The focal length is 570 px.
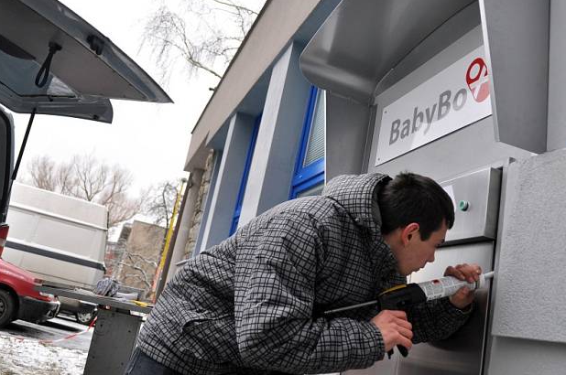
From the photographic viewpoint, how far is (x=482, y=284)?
6.37 feet

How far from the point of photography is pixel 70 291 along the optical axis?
12.9 ft

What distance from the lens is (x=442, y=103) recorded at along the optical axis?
2445mm

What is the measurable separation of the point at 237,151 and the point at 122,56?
428 cm

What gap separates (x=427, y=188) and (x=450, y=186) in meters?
0.42

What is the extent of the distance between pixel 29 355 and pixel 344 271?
568 cm

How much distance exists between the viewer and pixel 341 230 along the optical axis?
1782 millimetres

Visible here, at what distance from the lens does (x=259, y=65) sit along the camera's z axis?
669 centimetres

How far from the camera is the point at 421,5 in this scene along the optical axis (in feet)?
8.16

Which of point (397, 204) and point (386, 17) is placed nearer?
point (397, 204)

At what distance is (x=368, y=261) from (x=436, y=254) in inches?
21.2

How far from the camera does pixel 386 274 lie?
195 cm

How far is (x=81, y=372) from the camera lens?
6.10m

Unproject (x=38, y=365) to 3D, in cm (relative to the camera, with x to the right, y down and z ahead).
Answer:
(-252, 183, 592)

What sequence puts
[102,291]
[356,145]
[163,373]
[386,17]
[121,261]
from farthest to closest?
[121,261] > [102,291] > [356,145] > [386,17] > [163,373]

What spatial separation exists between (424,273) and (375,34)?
1179 mm

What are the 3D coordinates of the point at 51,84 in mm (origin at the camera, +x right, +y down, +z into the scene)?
(-1718, -766, 4198)

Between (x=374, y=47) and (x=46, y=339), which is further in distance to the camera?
(x=46, y=339)

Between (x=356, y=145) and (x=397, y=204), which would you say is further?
(x=356, y=145)

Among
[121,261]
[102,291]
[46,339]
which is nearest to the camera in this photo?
[102,291]

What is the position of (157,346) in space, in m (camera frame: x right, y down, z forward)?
(-0.39, 0.50, 1.81)

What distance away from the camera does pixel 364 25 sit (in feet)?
8.82

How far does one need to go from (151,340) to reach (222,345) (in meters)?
0.25
